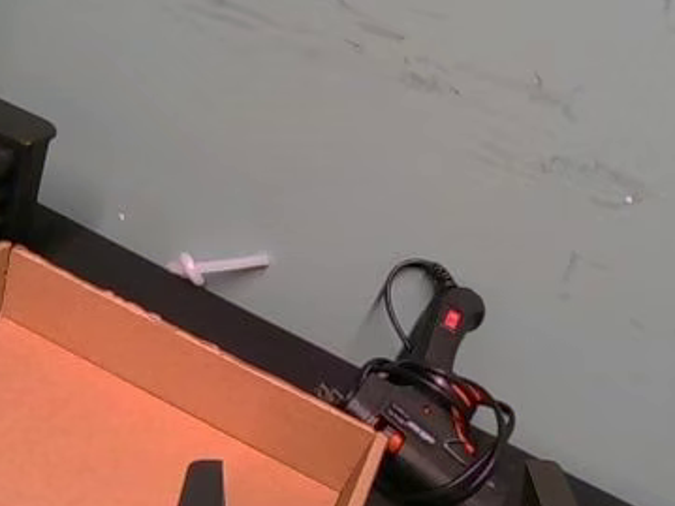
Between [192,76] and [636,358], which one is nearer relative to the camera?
[636,358]

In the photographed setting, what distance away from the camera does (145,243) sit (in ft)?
1.525

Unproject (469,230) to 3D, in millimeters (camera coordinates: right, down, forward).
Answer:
(70, -12, 393)

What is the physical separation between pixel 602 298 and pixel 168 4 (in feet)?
0.923

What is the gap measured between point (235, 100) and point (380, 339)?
159mm

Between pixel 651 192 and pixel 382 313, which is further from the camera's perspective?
pixel 382 313

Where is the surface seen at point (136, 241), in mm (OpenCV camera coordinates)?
(-126, -7, 467)

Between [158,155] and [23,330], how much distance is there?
0.434ft

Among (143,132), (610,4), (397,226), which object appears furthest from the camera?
(143,132)

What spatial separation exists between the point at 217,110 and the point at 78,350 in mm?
152

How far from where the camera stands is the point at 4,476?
0.284m

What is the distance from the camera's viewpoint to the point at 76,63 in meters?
0.439

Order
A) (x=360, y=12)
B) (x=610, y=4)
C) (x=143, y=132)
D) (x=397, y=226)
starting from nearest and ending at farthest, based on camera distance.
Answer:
1. (x=610, y=4)
2. (x=360, y=12)
3. (x=397, y=226)
4. (x=143, y=132)

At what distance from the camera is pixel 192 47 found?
0.411 metres

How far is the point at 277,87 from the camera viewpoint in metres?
0.402

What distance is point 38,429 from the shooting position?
1.019 feet

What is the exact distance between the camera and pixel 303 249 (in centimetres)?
43.0

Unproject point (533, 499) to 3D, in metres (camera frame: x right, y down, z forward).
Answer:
(0.045, 0.057, 0.170)

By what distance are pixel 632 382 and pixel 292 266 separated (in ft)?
0.654

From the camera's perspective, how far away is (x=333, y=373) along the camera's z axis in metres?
0.420

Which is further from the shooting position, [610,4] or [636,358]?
[636,358]

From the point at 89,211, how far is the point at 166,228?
56 mm

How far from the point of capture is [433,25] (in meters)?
0.366
